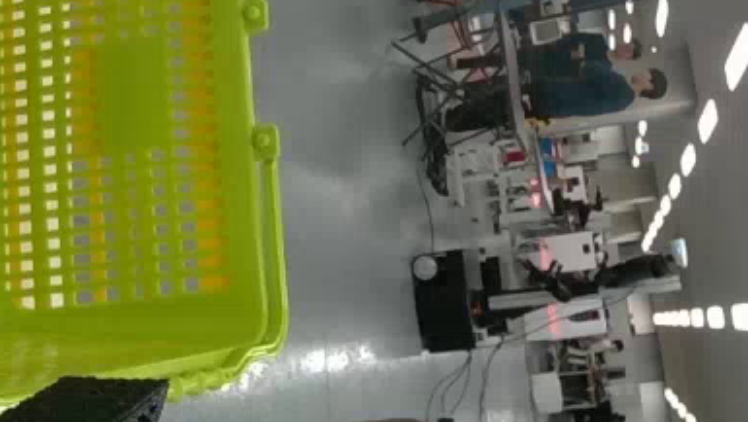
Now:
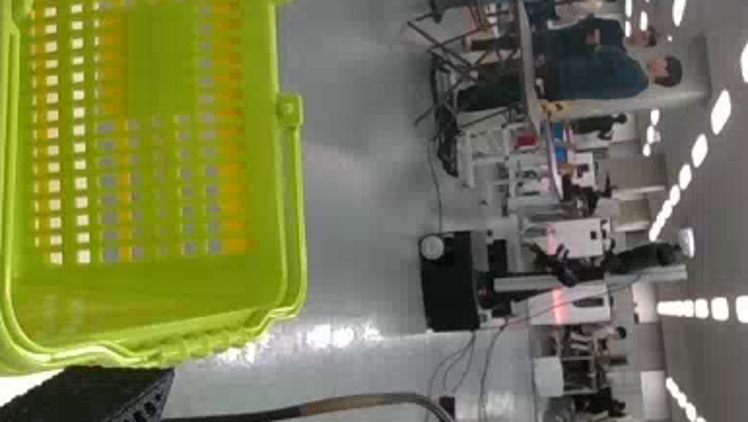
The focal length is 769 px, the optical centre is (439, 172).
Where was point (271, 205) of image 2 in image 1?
[249, 240]
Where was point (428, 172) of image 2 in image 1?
[418, 192]
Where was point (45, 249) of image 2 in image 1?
[16, 294]
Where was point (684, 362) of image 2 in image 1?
[683, 372]
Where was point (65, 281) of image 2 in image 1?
[35, 326]
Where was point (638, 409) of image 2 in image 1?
[638, 421]
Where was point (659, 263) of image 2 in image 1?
[653, 274]
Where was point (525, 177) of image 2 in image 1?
[515, 194]
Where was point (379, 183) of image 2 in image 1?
[369, 205]
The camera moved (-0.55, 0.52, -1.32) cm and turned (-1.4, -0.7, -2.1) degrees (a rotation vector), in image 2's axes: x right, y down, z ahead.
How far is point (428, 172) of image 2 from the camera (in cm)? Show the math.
Same point in image 1: (418, 192)
Lens distortion: small
Without the rotation = (418, 192) rotated by (1.4, 0.7, 2.1) degrees = (427, 173)
Shift in x = 427 - 428 = -1 px, too small to triangulate
Estimated depth ~ 502.9 cm
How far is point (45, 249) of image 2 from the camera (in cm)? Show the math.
Same point in image 1: (16, 294)
Lens distortion: small
Without the rotation = (16, 294) rotated by (1.4, 0.7, 2.1) degrees = (26, 259)
Shift in x = 26 - 45 = -19 px
Pixels from centre = 26 - 439 = -413 px
Depth = (focal length * move right - pixels from centre * move ahead) / shift = (769 * (-0.55) - (-413) * (-1.32)) / (-19) = (-422.95 - 545.16) / (-19) = -968.11 / (-19) = 51.0 cm
